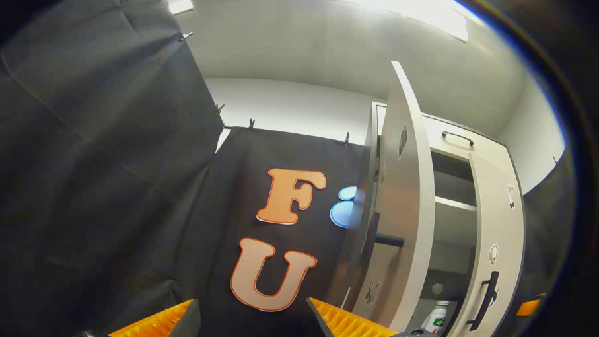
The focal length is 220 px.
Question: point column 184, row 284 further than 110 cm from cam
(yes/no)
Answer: No.

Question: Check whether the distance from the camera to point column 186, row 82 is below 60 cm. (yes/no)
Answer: No.

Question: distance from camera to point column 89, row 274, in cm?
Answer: Roughly 27.7 cm.

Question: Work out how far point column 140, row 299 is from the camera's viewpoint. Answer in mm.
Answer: That's 465 mm.

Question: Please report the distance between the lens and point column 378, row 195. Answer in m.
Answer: That's 0.427 m.

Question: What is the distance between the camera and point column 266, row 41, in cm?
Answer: That's 191.3 cm.

